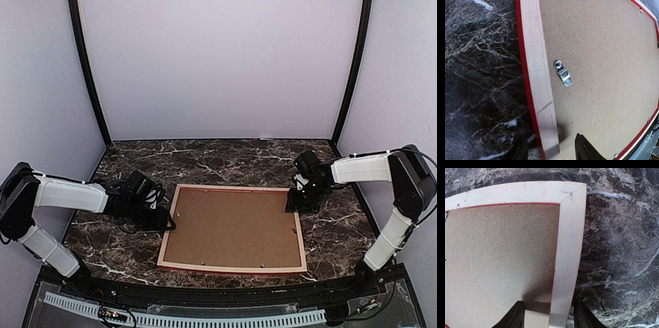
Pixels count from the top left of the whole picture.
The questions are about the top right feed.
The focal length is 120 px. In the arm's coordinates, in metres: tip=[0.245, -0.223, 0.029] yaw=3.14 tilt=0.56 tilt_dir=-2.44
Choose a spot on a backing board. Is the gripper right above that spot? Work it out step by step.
Backing board: at (605, 66)
Spot straight below the gripper: (549, 138)
Offset right in the image: about 0.077 m
Offset up in the image: about 0.067 m
Image right, in the arm's axes = (cos(yaw), sin(yaw)) = (cos(3.14), sin(3.14)) = (-1.000, 0.002)
Image up, in the arm's axes = (-sin(yaw), cos(yaw)) = (-0.002, -1.000)
Move = offset right * image right + offset up * image up = 0.077 * (-1.000, 0.002) + 0.067 * (-0.002, -1.000) = (-0.077, -0.067) m
Goal = tip + move = (0.245, -0.223) + (-0.077, -0.067) = (0.168, -0.290) m
Length of the move = sqrt((-0.077)^2 + (-0.067)^2) = 0.102 m
Lined up (within 0.02 m)? 0.102 >= 0.02, so no
